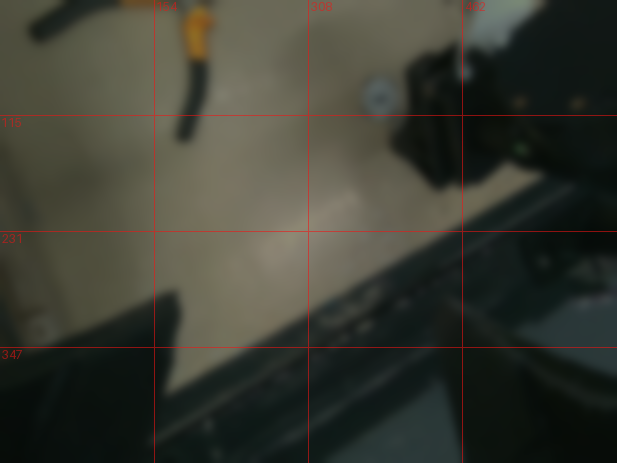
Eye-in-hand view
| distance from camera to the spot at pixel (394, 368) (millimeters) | 422 |
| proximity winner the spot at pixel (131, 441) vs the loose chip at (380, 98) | spot at pixel (131, 441) |
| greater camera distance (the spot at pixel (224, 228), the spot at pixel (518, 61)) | spot at pixel (224, 228) |
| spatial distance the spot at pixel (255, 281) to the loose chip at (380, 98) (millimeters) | 195 |
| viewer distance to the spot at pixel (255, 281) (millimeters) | 363 |
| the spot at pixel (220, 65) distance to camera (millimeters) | 321 |
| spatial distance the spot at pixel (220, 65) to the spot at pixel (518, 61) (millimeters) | 226 |
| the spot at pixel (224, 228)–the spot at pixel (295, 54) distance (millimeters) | 153 |
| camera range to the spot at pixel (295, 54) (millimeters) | 338 |
